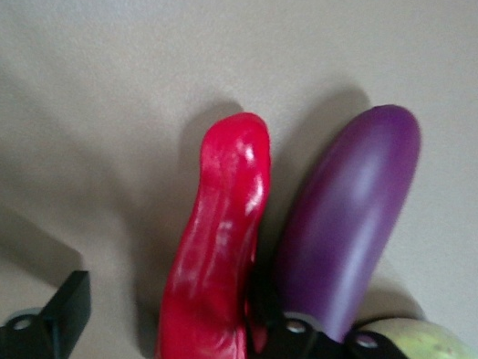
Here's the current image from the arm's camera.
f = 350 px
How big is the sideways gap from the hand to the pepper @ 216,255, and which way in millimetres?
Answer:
right 20
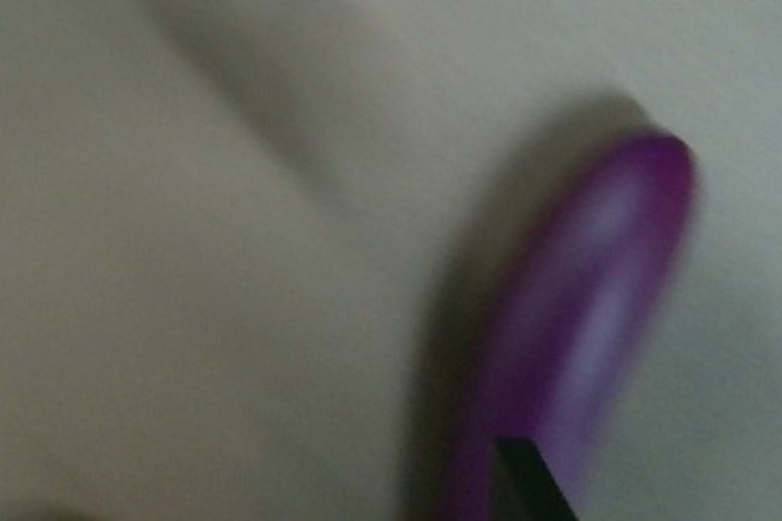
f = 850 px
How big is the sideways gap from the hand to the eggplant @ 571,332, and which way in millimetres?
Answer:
right 81
